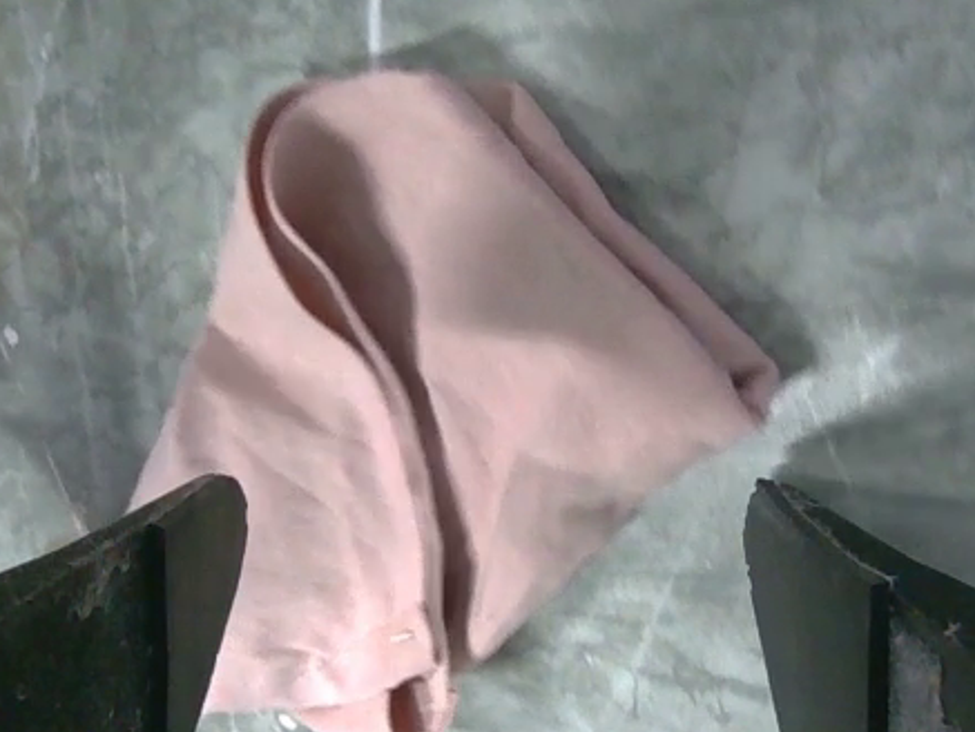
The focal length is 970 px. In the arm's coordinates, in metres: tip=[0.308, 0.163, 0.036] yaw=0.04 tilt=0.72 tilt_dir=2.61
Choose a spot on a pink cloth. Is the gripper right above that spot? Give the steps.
Pink cloth: pixel (465, 369)
Spot straight below the gripper: (547, 462)
Offset right in the picture: about -0.016 m
Offset up in the picture: about 0.013 m
Picture right, in the arm's axes = (cos(yaw), sin(yaw)) = (cos(0.04), sin(0.04)) = (0.999, 0.040)
Picture up, in the arm's axes = (-sin(yaw), cos(yaw)) = (-0.040, 0.999)
Move = offset right * picture right + offset up * picture up = -0.016 * (0.999, 0.040) + 0.013 * (-0.040, 0.999) = (-0.017, 0.012) m
Target = tip + move = (0.308, 0.163) + (-0.017, 0.012) = (0.291, 0.175) m
Length of the move = sqrt((-0.017)^2 + 0.012^2) = 0.021 m
Lined up (within 0.02 m)? 0.021 >= 0.02, so no
